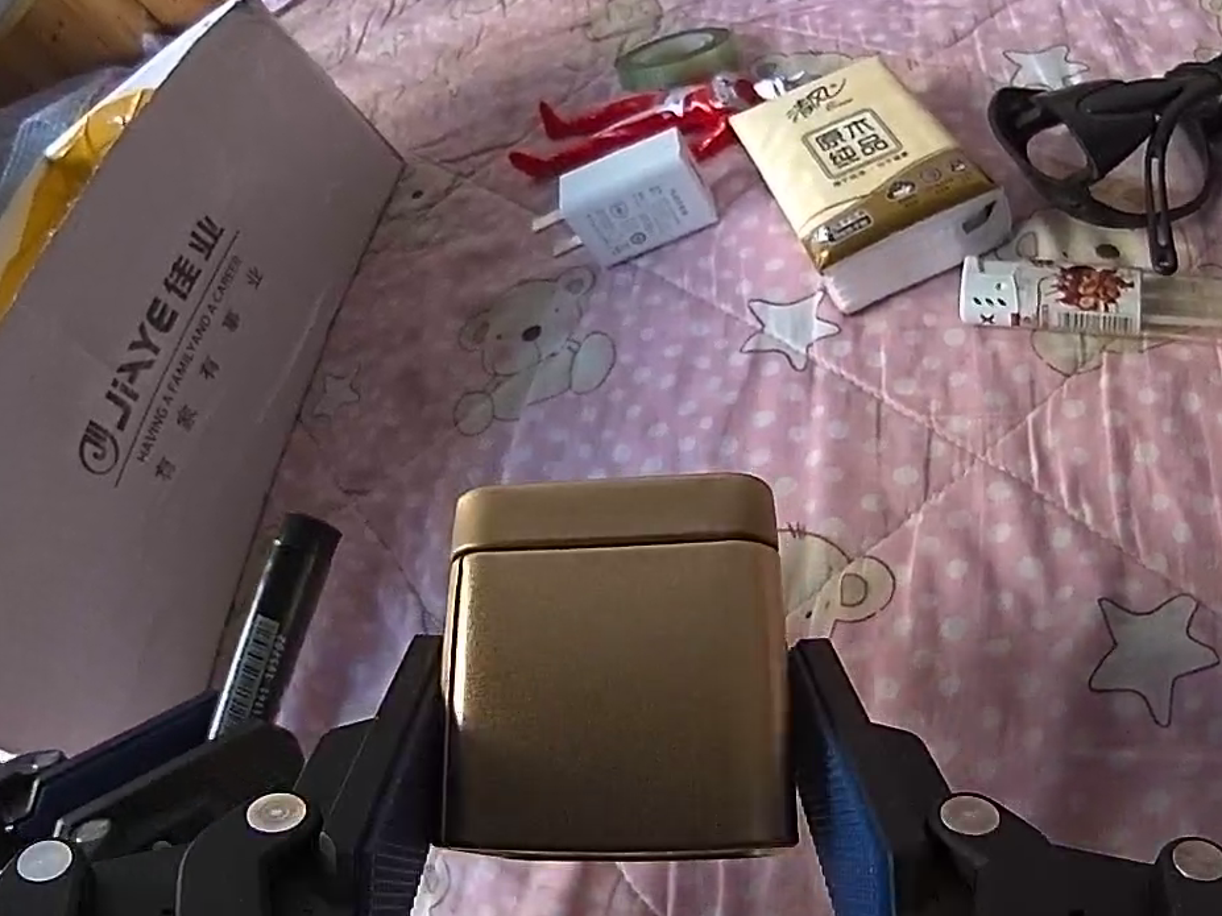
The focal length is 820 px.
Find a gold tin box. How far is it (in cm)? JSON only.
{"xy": [617, 667], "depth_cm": 10.1}
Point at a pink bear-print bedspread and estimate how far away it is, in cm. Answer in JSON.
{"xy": [1152, 628], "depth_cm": 13.7}
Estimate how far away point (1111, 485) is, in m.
0.156
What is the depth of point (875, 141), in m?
0.203
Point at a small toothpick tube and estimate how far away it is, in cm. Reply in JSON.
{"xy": [1113, 295], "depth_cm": 16.7}
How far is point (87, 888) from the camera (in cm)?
6.2
